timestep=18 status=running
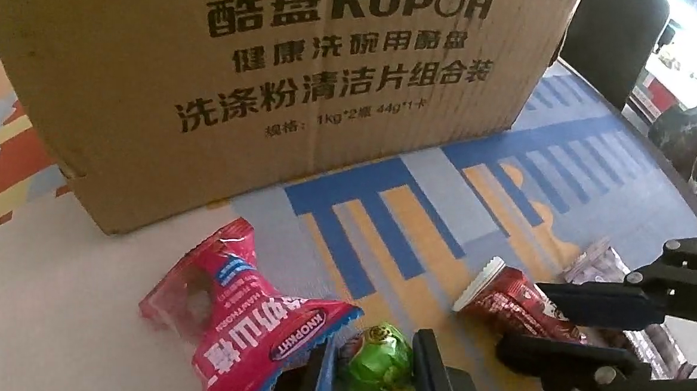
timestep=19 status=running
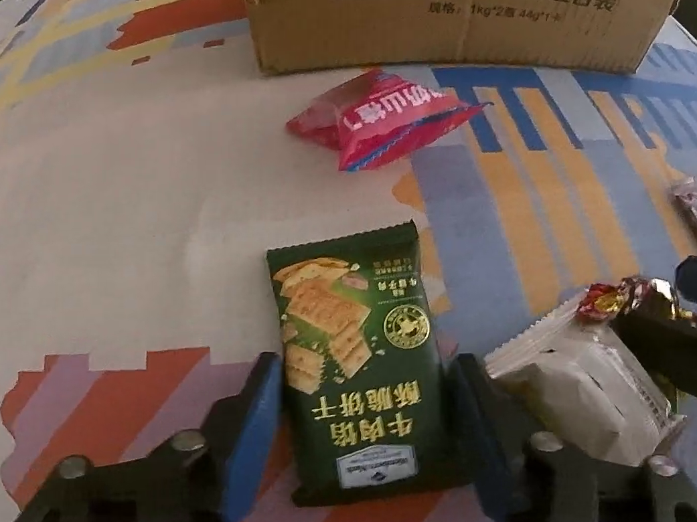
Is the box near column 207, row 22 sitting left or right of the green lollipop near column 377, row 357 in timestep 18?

Left.

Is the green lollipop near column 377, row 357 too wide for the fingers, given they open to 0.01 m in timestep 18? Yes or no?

Yes.

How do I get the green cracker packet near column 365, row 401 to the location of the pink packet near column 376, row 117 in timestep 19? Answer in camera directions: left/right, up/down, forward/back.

Right: 0.004 m, up: 0.085 m, forward: 0.018 m.

